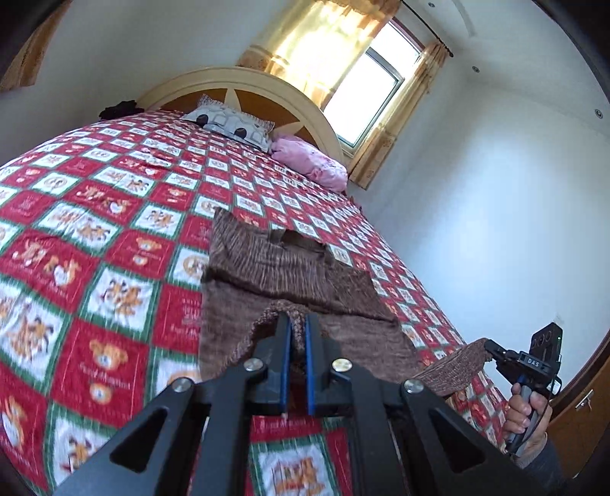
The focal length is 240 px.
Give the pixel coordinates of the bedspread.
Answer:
(95, 237)

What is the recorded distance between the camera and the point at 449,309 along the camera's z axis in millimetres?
1475

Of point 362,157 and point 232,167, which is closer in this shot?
point 232,167

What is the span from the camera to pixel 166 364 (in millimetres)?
188

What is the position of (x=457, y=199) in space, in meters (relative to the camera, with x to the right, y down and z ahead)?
(1.389, -0.513, 1.617)

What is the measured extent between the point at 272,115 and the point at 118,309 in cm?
177.9

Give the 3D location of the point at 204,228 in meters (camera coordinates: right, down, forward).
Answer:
(-0.174, -0.057, 0.411)

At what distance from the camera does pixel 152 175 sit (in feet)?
1.483

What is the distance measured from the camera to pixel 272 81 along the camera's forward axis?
1370 mm

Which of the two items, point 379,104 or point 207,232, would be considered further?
point 379,104

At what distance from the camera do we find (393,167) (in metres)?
2.100

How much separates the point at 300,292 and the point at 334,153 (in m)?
1.756

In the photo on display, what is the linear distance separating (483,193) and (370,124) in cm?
119.2

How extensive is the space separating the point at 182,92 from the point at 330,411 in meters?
1.946

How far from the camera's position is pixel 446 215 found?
170.3 cm

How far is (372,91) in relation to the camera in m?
1.687

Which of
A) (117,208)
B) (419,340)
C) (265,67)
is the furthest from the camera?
(265,67)

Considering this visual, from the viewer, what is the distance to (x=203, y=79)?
123.3cm
